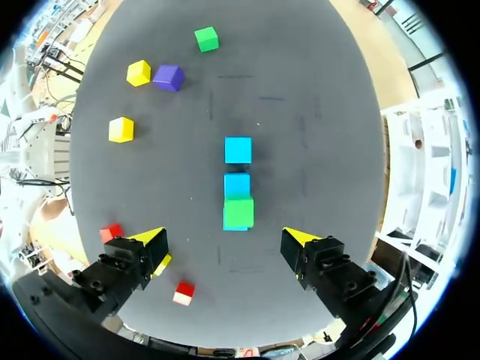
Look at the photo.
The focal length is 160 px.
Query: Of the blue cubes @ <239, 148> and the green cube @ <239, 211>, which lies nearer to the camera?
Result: the green cube
